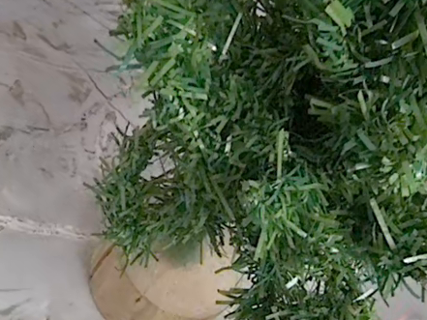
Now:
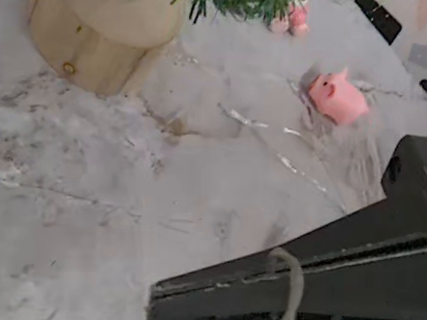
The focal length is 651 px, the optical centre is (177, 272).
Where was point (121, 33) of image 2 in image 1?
[178, 305]
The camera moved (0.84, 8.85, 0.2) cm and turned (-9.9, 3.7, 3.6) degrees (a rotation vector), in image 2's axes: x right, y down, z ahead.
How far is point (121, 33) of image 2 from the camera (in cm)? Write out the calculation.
In image 1: (178, 305)
Lens distortion: small, but non-square pixels can throw off triangulation
Depth ≈ 39.9 cm
